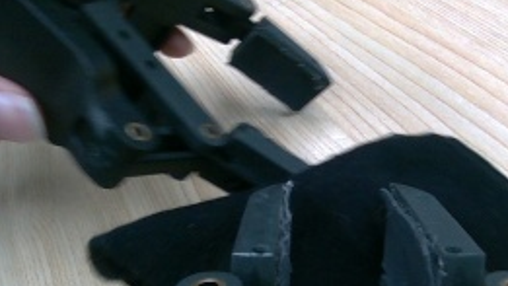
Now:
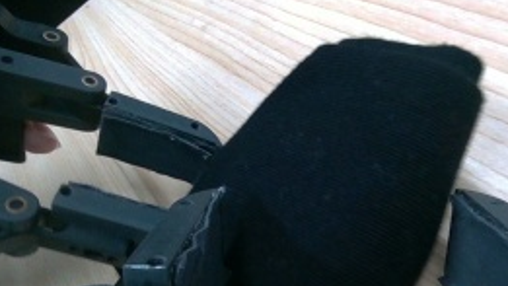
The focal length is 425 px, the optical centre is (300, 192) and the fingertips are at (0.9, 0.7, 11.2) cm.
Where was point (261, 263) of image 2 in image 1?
[320, 257]
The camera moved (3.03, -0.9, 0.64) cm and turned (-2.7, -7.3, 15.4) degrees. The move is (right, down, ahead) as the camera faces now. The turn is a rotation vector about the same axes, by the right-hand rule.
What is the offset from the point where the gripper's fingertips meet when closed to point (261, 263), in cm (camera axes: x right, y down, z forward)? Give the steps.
Match in image 1: (320, 257)
Lens distortion: small
With the camera's turn undone = (320, 257) rotated by (2.7, 7.3, -15.4) degrees = (388, 223)
Shift in x = 388 - 261 = 127 px
Pixels from centre = 388 - 300 = 88 px
Depth = (focal length · move right - pixels from centre · move ahead) / shift = (425 · 3.03 - 88 · 0.64) / 127 = (1287.75 - 56.32) / 127 = 1231.43 / 127 = 9.7 cm
Right of the camera = (x - centre x) · depth / focal length = (261 - 300) · 9.7 / 425 = -0.9 cm
Down from the camera = (y - centre y) · depth / focal length = (263 - 192) · 9.7 / 425 = 1.6 cm
Offset = (right, down, depth) - fingertips = (-0.9, 1.6, 9.7) - (0.9, 0.7, 11.2) = (-1.8, 0.9, -1.5) cm
Between the fingers? yes
